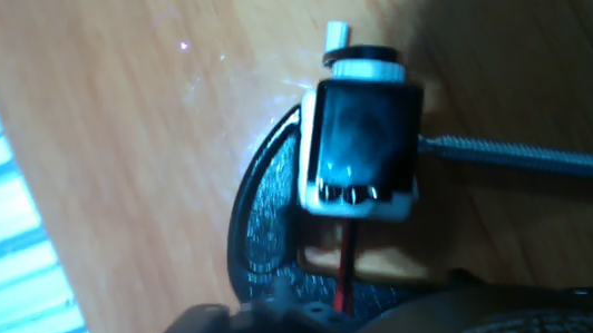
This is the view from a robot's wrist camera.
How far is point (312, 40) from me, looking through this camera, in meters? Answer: 0.288 m.
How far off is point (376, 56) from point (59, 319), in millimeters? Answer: 257 mm.
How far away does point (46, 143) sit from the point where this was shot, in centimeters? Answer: 30.5 cm.
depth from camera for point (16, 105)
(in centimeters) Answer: 30.4 cm.
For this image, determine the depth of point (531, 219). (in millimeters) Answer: 290 mm.
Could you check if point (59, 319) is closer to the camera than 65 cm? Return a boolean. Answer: True
